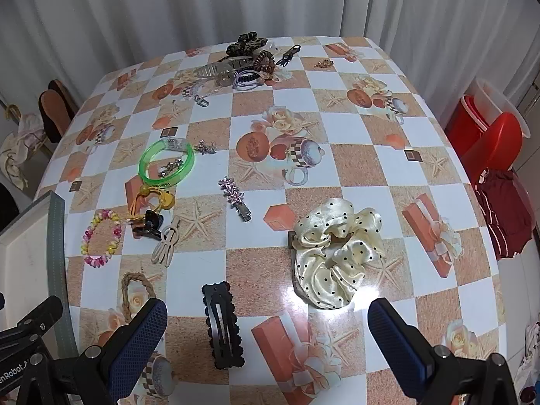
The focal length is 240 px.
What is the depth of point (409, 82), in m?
0.34
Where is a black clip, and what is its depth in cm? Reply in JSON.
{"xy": [224, 336], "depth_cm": 19.8}
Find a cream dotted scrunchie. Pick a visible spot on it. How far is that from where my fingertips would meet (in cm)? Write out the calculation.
Where the fingertips would meet: pixel (268, 298), depth ≈ 12.9 cm
Cream dotted scrunchie: pixel (329, 282), depth ≈ 20.1 cm
Forward = object depth - fingertip depth = 20.1 - 12.9 = 7.2 cm
Right of the fingertips ≈ 5.5 cm
Down from the fingertips ≈ 0.7 cm
Straight-line distance = √(forward² + right² + down²) = √(7.2² + 5.5² + 0.7²) = 9.1 cm
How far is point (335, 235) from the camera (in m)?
0.21
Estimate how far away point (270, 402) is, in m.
0.18
